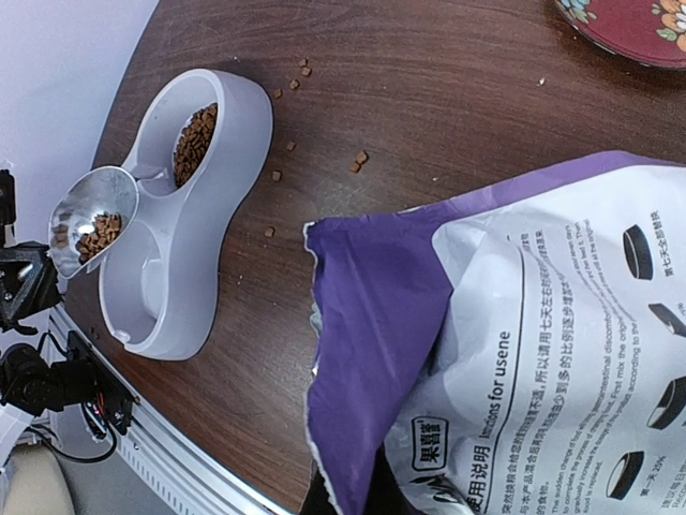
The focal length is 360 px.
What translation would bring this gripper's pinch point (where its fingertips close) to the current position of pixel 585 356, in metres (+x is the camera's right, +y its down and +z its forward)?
(0.064, -0.026, -0.008)

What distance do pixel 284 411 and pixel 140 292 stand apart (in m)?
0.22

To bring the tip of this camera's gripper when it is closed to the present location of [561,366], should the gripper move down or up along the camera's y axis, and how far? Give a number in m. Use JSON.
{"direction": "up", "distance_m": 0.024}

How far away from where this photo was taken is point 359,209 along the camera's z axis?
0.27 m

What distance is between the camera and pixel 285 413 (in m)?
0.29

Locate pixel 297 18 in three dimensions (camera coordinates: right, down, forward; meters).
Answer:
(-0.052, -0.243, 0.318)

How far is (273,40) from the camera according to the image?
328mm

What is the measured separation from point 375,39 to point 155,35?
0.39m

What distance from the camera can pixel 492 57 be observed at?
23.7 cm

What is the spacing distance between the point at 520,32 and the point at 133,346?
441mm

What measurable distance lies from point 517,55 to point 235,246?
0.950ft

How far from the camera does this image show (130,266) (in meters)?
0.36

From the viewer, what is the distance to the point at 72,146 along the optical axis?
44.5 centimetres

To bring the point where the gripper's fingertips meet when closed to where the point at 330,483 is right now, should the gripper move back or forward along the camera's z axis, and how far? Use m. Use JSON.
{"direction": "back", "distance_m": 0.024}

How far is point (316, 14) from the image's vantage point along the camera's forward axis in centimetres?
30.9

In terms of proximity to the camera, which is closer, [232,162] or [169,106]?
[232,162]

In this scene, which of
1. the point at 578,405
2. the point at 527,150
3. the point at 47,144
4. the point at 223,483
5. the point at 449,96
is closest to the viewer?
the point at 578,405

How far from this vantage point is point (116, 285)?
1.147 ft

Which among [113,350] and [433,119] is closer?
[433,119]

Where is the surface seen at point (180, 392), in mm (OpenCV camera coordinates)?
(-181, 148, 345)

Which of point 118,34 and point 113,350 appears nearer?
point 113,350

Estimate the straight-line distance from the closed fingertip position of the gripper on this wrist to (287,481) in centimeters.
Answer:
25.0

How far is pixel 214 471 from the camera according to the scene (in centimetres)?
31.9

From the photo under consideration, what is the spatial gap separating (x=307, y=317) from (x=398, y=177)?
0.13 metres

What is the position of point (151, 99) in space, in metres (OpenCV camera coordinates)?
(-0.266, -0.211, 0.412)

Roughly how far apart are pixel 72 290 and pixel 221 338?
14.42 inches

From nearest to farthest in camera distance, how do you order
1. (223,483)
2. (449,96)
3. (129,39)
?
(449,96), (223,483), (129,39)
